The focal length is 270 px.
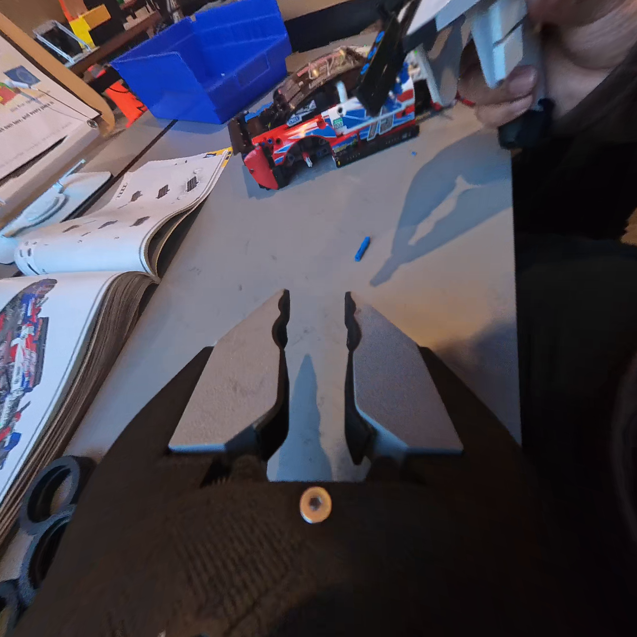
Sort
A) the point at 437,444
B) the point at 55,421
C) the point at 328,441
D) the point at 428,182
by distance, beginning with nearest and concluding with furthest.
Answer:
the point at 437,444
the point at 328,441
the point at 55,421
the point at 428,182

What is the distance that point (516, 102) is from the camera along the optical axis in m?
0.192

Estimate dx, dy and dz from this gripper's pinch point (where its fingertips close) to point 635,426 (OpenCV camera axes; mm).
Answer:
(221, 90, 34)

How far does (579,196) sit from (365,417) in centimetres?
97.6

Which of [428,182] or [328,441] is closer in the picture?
[328,441]

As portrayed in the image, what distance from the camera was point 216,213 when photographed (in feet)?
1.066

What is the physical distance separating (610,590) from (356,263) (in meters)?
0.266

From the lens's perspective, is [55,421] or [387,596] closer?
[387,596]

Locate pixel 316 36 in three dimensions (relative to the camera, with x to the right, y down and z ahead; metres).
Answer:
(-0.005, -0.596, 0.565)

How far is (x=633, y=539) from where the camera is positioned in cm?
17.0

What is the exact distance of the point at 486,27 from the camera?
14.0 centimetres

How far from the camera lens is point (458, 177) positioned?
0.245 m

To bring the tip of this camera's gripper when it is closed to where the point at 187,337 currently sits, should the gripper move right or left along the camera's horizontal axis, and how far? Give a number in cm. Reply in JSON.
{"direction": "left", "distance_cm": 11.3}

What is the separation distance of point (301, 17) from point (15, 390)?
76.6 cm

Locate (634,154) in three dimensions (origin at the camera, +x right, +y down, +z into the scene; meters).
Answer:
(0.701, -0.363, 0.592)

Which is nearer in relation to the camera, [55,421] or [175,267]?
[55,421]

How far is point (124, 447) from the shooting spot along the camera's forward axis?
6.3 cm

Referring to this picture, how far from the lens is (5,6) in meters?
1.177

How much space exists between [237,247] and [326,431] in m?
0.206

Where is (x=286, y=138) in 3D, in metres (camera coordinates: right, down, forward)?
(-0.033, -0.189, 0.280)

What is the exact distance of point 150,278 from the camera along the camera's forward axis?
0.271 meters

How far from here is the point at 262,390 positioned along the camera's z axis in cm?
7.8

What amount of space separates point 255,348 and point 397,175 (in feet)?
0.844

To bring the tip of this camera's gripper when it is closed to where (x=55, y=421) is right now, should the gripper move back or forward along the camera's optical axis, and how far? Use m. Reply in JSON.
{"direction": "forward", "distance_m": 0.046}

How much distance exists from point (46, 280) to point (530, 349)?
19.02 inches

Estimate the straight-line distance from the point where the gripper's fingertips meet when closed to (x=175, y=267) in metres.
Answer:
0.209

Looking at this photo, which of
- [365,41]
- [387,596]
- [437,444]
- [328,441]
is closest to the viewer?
[387,596]
